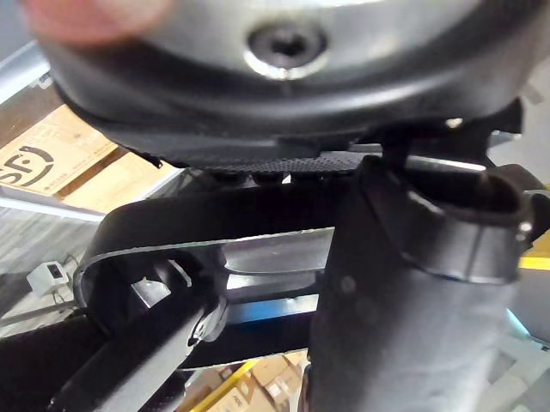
Could you estimate how far point column 149, row 42 is from the camera?
4 cm
At what distance from the camera does point column 300, row 297 appear?
25 cm
Which has more distance from the camera: point column 304, row 299 or point column 308, row 45?
point column 304, row 299
Who's closer to the camera, point column 70, row 140 or point column 459, row 353?
point column 459, row 353
Work out how far point column 72, row 104 is from the camera's viewpoint.
6 cm
Kindly provide the distance between point column 70, row 140 and point column 308, row 45.
53 cm
